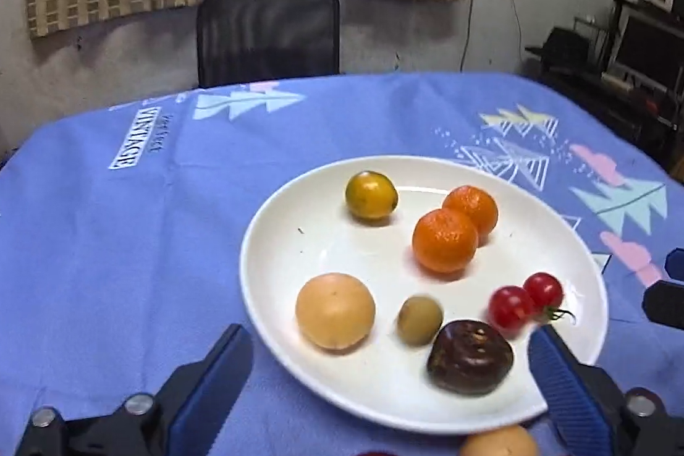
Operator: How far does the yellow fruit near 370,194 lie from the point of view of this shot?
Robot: about 0.293m
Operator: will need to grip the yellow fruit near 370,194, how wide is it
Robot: about 0.041m
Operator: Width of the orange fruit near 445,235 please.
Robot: about 0.045m
